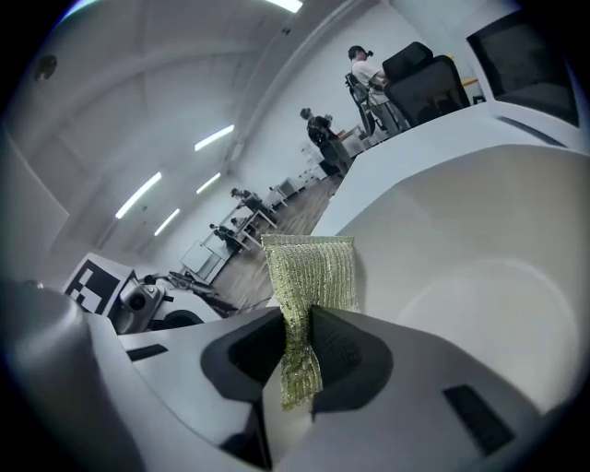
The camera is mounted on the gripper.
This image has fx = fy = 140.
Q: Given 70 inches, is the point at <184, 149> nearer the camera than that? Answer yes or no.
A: no
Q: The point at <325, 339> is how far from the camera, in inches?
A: About 3.1 inches from the camera.
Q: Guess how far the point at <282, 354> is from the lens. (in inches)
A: 3.6 inches, roughly.
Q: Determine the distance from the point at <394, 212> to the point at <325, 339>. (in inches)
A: 5.6 inches
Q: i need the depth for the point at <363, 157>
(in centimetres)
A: The depth is 56.0 centimetres.
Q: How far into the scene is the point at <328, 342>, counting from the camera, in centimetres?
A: It's about 7.6 centimetres away.
